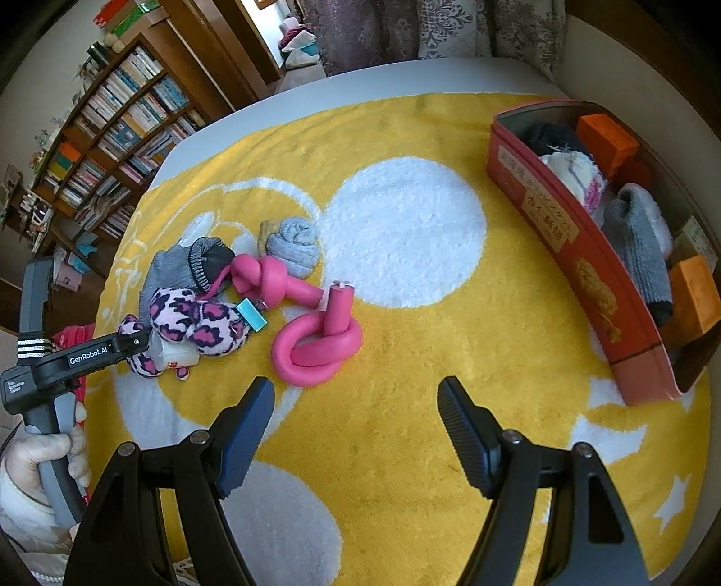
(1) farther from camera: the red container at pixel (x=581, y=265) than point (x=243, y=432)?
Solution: Yes
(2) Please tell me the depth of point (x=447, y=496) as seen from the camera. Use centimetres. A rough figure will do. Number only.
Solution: 13
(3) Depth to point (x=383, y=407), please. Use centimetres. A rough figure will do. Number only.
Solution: 17
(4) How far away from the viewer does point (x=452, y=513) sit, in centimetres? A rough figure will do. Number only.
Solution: 13
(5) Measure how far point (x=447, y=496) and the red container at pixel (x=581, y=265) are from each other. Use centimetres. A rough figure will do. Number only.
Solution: 17
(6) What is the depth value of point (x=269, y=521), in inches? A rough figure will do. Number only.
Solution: 6
